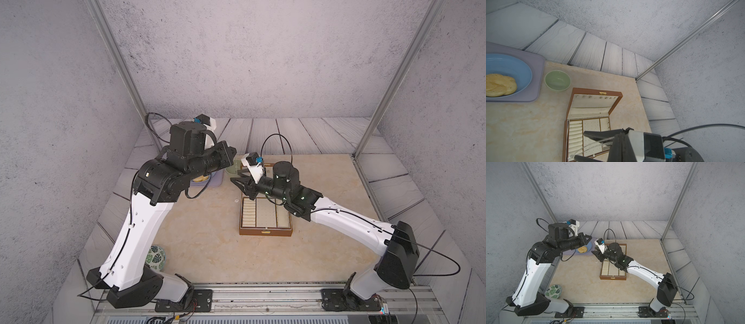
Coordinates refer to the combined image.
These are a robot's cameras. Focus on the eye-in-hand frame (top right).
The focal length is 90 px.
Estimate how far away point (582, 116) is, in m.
0.46
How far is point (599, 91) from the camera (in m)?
0.40
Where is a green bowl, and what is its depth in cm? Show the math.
Pixel: (557, 81)
Edge pixels: (557, 70), (557, 90)
Span in pixels = 90 - 70 = 20 px
True span ~ 10.2 cm
Distance = focal length * true span / span in pixels = 90 * 10.2 / 20 = 45.9 cm
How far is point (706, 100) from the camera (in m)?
0.57
